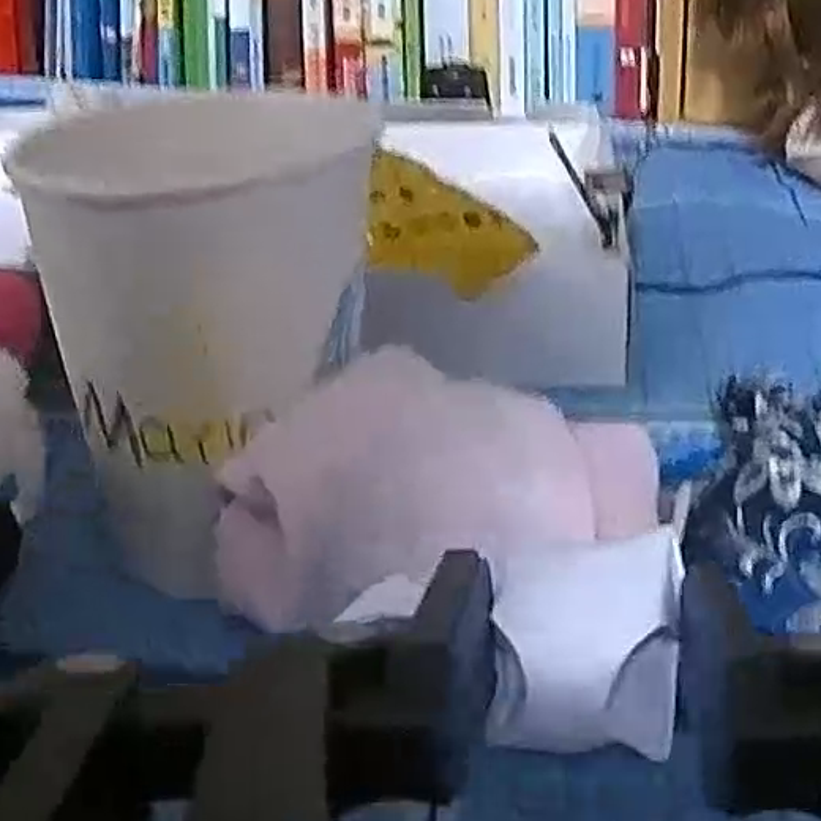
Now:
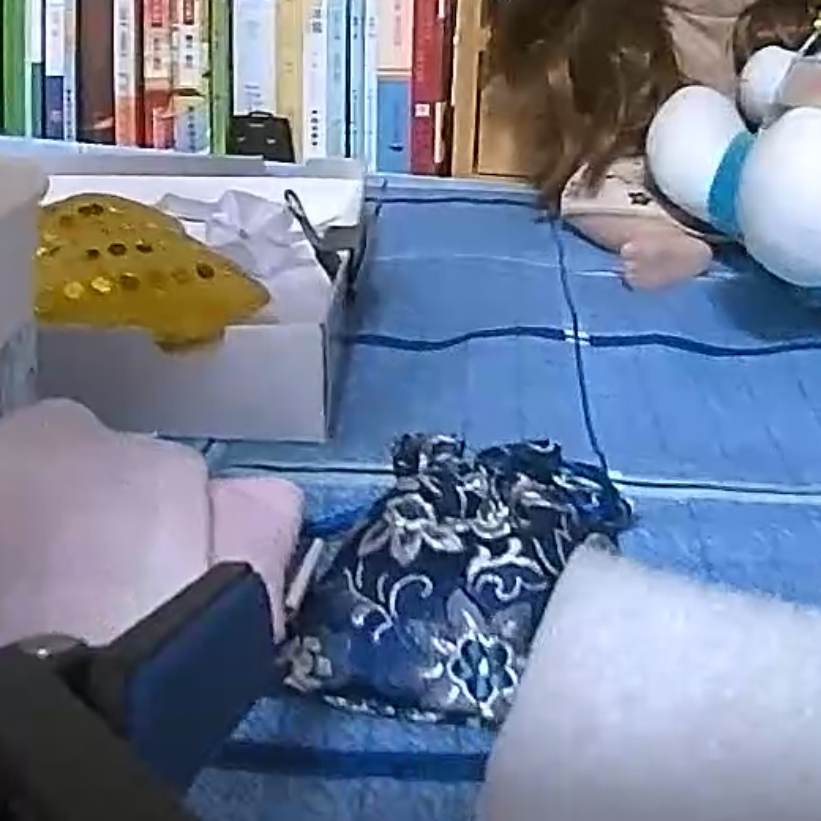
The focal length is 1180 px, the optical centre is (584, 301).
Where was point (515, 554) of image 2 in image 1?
out of view
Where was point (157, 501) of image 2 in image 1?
[529, 450]
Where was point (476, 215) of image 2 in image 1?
[701, 160]
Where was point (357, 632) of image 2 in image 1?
[746, 578]
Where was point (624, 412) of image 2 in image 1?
out of view
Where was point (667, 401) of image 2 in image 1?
out of view
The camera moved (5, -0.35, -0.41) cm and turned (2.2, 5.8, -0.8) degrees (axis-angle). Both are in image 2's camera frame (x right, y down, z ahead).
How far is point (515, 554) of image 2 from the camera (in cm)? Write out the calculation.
Same point in image 1: out of view, so can't triangulate
Depth by eye ≈ 22.5 cm
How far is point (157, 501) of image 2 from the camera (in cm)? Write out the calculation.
Same point in image 1: (529, 450)
Lens distortion: too large to triangulate
Depth by eye ≈ 21.3 cm
